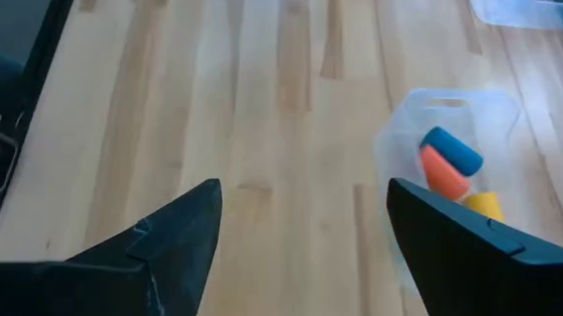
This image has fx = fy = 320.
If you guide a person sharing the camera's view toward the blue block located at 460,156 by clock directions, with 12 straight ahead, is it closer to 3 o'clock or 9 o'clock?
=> 3 o'clock
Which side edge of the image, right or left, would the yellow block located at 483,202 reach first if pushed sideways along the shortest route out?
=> right
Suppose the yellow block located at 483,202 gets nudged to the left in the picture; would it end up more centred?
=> yes
